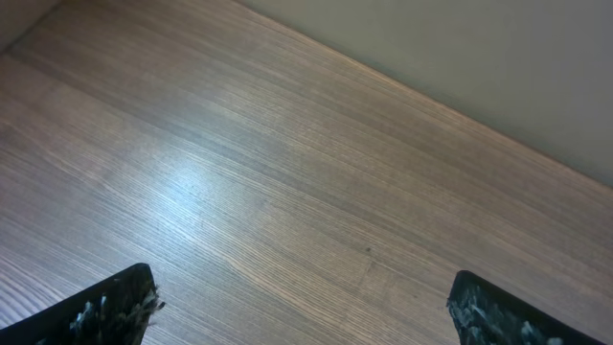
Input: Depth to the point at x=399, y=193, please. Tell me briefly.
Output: Maybe 449 mm.
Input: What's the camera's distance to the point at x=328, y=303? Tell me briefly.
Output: It's roughly 390 mm from the lens.
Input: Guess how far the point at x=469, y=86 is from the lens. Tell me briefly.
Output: Roughly 469 mm.
